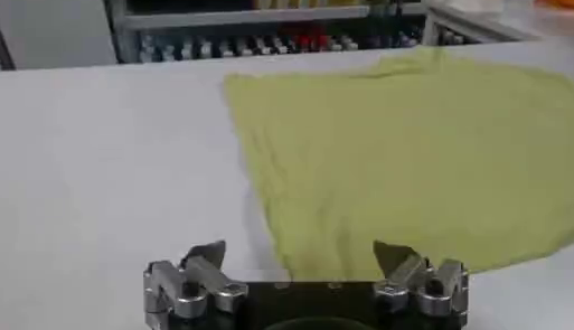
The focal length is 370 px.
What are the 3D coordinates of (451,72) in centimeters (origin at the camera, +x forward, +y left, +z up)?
(63.1, -28.0, 15.9)

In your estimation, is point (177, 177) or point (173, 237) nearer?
point (173, 237)

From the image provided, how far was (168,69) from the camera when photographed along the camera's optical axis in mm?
629

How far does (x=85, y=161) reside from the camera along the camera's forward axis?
0.393m

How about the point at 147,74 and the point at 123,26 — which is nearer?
the point at 147,74

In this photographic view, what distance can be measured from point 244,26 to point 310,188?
4.390 ft

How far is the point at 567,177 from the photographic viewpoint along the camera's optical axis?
37.6 centimetres

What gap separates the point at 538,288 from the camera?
268 mm

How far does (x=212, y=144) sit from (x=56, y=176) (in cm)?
16.2

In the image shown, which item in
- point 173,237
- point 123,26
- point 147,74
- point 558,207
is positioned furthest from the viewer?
point 123,26

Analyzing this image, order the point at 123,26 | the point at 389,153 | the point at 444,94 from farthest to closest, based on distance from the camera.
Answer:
the point at 123,26 → the point at 444,94 → the point at 389,153

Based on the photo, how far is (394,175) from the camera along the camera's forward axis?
377mm

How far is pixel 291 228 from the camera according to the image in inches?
12.25

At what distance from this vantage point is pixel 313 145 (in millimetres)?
424

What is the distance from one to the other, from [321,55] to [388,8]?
2.586 feet

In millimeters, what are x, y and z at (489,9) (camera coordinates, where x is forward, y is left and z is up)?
(1101, -605, 465)

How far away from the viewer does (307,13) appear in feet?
4.397

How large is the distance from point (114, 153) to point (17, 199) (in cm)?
10.2

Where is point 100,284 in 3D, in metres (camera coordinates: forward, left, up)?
(0.262, 0.134, -0.086)

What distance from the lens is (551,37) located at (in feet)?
2.745

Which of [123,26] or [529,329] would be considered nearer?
[529,329]

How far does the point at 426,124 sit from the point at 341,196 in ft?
0.621

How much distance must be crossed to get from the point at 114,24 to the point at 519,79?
1.113 meters
